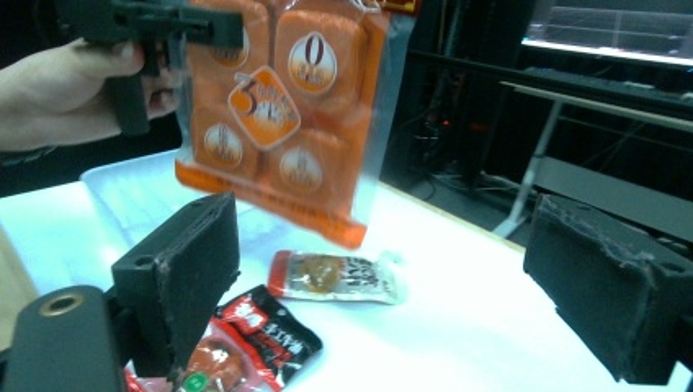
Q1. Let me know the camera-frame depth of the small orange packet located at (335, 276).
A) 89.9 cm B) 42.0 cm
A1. B)

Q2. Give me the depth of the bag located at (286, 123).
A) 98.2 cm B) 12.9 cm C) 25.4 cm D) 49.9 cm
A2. C)

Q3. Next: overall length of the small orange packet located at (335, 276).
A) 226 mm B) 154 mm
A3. B)

